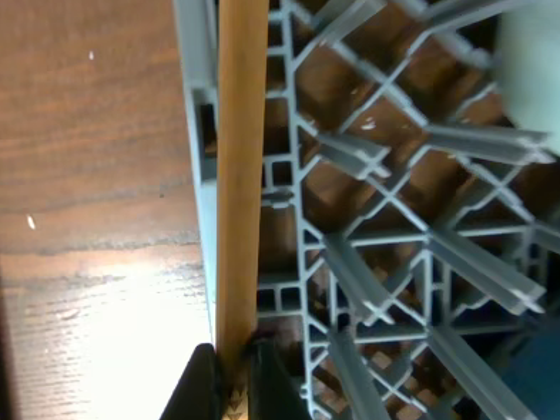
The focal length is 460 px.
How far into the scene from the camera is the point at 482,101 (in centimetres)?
24.5

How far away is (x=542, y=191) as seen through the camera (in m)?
0.26

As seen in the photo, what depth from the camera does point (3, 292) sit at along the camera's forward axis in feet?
0.82

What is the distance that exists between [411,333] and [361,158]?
0.13 m

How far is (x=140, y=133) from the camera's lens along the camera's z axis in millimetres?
240

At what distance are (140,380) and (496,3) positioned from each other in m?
0.26

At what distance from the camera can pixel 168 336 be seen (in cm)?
26.6

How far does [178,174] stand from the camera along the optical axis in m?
0.25

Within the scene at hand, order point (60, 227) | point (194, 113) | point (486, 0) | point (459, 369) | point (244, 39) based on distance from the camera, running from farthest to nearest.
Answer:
1. point (60, 227)
2. point (459, 369)
3. point (486, 0)
4. point (194, 113)
5. point (244, 39)

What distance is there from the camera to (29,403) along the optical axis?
26.7 cm

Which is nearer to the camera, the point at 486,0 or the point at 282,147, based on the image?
the point at 486,0

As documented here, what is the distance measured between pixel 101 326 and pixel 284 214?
0.13 m

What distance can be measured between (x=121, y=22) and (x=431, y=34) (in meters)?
0.15

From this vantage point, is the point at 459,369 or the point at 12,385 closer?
the point at 459,369

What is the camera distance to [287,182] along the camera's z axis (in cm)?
23.9

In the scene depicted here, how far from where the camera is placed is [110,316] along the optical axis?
0.26 meters

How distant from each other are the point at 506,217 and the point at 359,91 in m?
0.10

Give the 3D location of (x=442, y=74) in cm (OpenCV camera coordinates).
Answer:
(8.1, -6.9, 24.6)

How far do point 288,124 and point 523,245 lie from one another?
13.4cm

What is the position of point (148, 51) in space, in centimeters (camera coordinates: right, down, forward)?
(-6.8, -8.2, 23.2)

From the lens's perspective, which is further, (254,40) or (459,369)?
(459,369)

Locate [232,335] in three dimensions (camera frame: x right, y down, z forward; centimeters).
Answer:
(-0.9, 2.4, 8.8)

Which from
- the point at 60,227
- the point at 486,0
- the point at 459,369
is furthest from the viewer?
the point at 60,227
